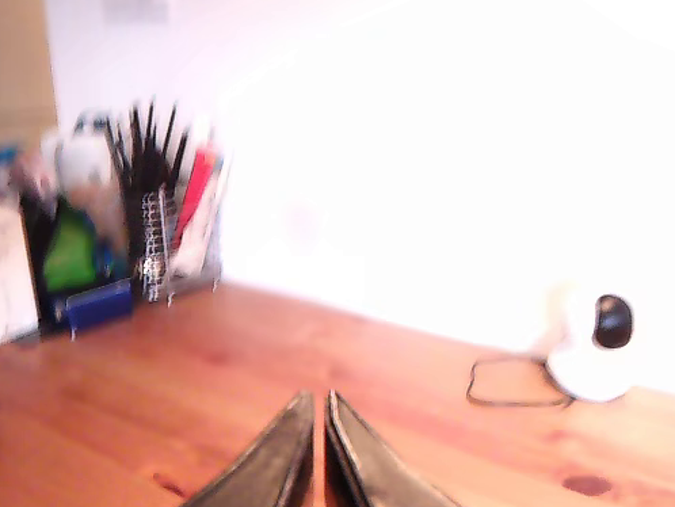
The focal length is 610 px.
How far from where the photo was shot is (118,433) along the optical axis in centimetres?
58.2

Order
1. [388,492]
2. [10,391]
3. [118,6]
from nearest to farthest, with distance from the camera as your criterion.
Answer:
[388,492] → [10,391] → [118,6]

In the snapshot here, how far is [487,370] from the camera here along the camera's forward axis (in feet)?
2.384

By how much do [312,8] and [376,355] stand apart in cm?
44.4

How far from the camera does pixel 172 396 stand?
2.133 ft

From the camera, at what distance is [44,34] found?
3.560ft

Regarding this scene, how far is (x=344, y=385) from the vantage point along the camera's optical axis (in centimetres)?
68.1

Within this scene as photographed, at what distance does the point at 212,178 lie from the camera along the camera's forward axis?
3.059 ft

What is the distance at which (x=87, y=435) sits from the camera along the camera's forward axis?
0.576 meters

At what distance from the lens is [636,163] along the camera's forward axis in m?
0.653

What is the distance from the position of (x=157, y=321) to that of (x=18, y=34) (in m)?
0.663

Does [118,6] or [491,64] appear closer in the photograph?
[491,64]

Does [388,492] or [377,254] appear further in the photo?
[377,254]

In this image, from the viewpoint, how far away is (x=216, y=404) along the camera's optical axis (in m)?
0.634

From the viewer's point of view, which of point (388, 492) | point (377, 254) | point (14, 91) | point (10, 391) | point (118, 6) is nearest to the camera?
point (388, 492)

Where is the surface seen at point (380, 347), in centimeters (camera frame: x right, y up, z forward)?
(5.4, -12.0, 78.1)

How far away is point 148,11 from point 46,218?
1.187ft

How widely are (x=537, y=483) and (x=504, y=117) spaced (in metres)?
0.391

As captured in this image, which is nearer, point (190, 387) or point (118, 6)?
point (190, 387)

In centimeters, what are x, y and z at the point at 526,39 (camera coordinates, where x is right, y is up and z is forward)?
(19.8, 22.5, 67.3)

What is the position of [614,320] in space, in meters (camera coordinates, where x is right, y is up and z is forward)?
(0.282, -0.069, 0.645)

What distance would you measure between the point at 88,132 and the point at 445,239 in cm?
57.1

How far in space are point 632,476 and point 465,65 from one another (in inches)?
17.86
